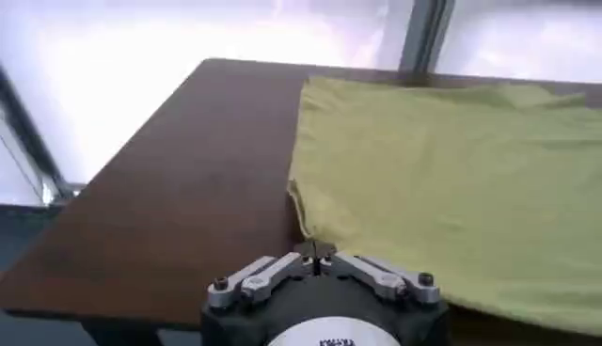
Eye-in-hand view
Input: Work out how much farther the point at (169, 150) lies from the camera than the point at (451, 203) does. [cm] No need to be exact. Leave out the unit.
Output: 6
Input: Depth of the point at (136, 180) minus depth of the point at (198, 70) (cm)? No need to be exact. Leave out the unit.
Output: -23
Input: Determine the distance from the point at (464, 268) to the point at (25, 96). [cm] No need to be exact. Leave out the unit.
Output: 128
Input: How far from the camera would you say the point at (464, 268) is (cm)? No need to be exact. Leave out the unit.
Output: 26
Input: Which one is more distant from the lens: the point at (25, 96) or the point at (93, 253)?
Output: point at (25, 96)
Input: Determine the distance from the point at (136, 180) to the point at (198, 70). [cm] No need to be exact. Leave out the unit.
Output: 30
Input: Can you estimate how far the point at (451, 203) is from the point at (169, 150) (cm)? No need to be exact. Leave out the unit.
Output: 33
